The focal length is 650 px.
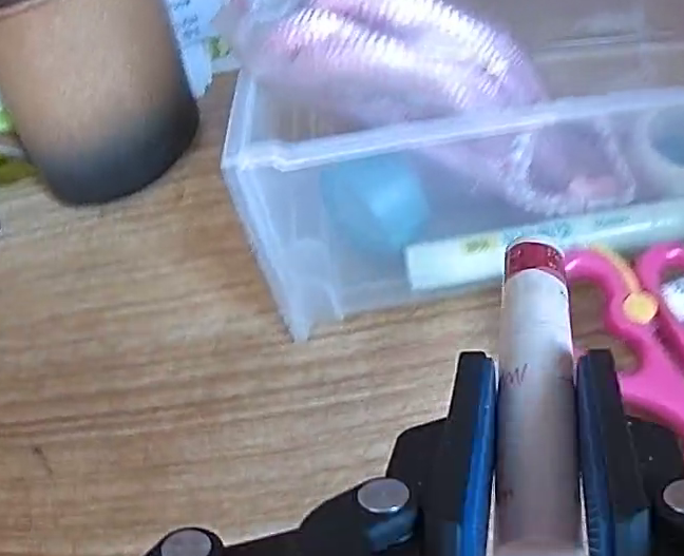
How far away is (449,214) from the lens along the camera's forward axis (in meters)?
0.189

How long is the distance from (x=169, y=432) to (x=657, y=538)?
16.9 centimetres

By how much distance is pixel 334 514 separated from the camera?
7.8 centimetres

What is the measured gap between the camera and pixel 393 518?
0.076 meters

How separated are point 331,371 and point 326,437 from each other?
0.023m

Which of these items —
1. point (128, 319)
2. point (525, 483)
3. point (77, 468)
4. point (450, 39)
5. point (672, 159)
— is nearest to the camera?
point (525, 483)

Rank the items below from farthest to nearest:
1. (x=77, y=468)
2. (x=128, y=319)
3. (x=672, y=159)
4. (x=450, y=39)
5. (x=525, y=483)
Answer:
(x=128, y=319), (x=77, y=468), (x=672, y=159), (x=450, y=39), (x=525, y=483)

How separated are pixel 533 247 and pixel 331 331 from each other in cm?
9.7

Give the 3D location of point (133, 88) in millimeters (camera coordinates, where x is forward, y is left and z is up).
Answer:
(254, 90, 74)

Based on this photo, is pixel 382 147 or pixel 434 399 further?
pixel 434 399

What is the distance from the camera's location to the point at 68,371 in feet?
0.757

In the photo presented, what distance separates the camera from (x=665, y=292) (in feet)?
0.604

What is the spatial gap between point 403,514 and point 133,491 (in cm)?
14.6

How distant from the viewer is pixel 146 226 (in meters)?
0.275

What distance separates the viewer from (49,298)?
0.257 m

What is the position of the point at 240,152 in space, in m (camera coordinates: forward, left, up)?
(0.164, 0.027, 0.031)

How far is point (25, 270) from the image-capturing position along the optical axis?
0.271 metres

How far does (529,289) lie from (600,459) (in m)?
0.054

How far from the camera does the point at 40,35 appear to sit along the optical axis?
220 millimetres

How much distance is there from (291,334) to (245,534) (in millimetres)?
71

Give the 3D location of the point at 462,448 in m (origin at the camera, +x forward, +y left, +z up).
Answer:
(0.086, -0.016, -0.023)

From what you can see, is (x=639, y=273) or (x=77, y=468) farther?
(x=77, y=468)
